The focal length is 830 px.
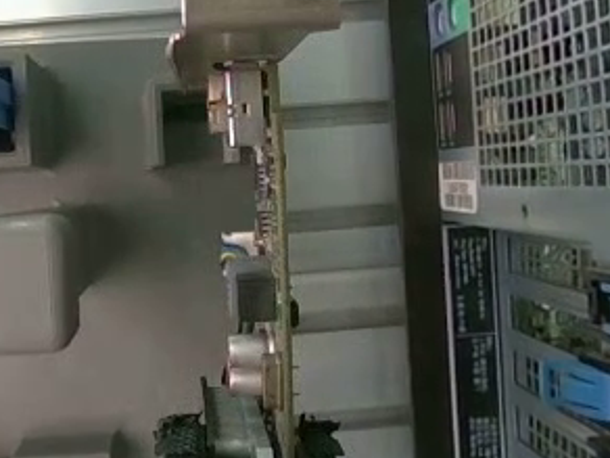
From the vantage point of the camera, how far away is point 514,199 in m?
0.246

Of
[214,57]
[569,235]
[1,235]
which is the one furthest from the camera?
[569,235]

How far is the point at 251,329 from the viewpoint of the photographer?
0.539ft

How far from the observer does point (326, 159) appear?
1.056ft

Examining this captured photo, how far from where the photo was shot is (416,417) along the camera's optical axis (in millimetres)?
317

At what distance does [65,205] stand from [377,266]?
122mm

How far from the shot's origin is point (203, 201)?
0.313m

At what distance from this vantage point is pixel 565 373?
20.5 cm

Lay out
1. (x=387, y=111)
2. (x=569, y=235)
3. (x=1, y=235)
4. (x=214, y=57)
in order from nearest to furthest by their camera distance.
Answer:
1. (x=214, y=57)
2. (x=1, y=235)
3. (x=569, y=235)
4. (x=387, y=111)

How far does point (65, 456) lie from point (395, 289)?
0.457 feet

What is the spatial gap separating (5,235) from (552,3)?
0.473ft

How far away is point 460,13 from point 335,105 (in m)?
0.063

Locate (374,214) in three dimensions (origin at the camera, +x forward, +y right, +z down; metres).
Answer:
(0.326, 0.026, -0.006)

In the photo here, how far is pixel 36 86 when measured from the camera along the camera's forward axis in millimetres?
275

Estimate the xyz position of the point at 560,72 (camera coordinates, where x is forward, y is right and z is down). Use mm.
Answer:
(212, 63, -39)

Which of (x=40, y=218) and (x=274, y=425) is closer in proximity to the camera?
(x=274, y=425)

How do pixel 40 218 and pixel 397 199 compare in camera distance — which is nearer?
pixel 40 218

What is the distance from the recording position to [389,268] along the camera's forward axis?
32.8 centimetres

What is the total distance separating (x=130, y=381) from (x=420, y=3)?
0.583ft

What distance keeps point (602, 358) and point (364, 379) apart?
142 millimetres

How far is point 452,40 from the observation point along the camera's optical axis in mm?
286

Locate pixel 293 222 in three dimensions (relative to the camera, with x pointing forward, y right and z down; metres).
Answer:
(0.322, -0.005, -0.003)
